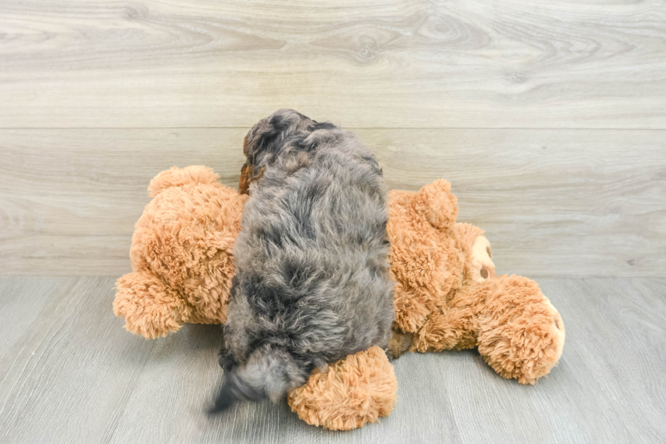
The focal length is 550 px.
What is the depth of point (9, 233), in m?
0.617
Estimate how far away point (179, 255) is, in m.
0.462
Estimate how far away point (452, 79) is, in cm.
55.5
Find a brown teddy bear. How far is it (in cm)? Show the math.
Pixel: (419, 275)
Endpoints: (130, 251), (562, 330)
Apparent size = sqrt((562 - 130)**2 + (330 - 251)**2) = 439 px
True size ~ 38.0 cm
Distance = focal length * true size / apparent size = 550 * 38.0 / 439 = 47.6 cm
